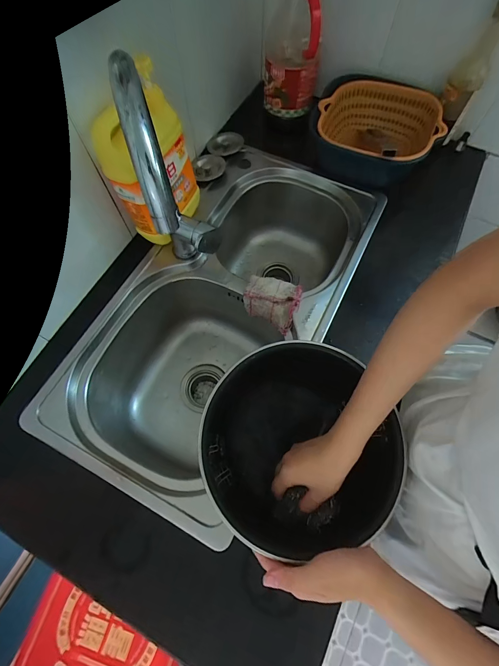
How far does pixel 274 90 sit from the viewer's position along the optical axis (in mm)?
657

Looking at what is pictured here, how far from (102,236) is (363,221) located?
0.505m

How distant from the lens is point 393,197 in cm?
69.5

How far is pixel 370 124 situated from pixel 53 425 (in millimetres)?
866

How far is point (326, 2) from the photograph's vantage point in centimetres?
60.3

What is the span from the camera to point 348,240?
0.632m

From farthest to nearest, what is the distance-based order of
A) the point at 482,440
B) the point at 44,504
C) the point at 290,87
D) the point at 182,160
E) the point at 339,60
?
1. the point at 339,60
2. the point at 290,87
3. the point at 182,160
4. the point at 44,504
5. the point at 482,440

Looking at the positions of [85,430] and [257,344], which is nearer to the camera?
[85,430]

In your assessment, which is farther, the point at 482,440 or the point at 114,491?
the point at 114,491

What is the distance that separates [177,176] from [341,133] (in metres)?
0.419

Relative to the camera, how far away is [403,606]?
27.6 cm

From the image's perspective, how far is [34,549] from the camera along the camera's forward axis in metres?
0.429

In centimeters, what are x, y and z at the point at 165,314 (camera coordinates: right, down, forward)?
(-18.9, -4.2, 70.0)

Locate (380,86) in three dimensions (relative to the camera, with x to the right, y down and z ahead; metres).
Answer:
(0.271, -0.510, 0.644)

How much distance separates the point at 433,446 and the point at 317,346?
0.166 meters

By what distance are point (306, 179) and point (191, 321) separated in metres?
0.406

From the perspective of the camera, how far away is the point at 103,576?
41.3 centimetres

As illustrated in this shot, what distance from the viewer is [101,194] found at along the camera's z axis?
512 mm

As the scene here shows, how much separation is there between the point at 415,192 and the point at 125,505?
824 millimetres

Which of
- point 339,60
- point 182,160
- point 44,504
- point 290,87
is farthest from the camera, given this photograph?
point 339,60

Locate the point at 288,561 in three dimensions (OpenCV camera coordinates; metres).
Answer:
(0.040, 0.232, 0.316)

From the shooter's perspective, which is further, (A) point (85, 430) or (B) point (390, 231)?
(B) point (390, 231)

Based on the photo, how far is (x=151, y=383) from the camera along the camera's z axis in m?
0.712
